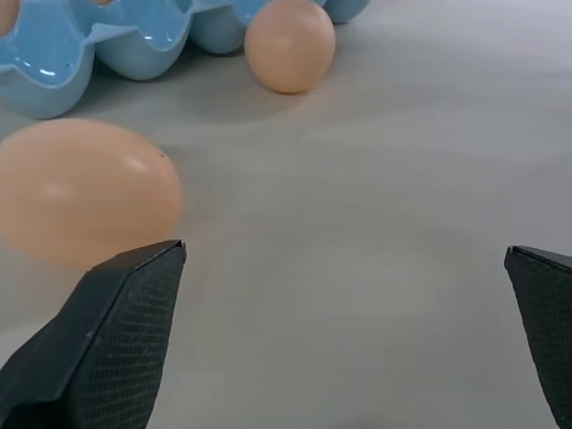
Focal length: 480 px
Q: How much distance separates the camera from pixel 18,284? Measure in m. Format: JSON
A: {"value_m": 0.131}
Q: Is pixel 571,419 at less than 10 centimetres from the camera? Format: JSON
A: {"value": true}
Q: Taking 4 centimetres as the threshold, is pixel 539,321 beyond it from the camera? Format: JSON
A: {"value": true}
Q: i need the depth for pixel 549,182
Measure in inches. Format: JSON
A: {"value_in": 6.9}
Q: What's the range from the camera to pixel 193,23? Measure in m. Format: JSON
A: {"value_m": 0.220}
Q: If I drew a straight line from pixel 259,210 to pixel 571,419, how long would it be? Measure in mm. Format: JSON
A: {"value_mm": 106}
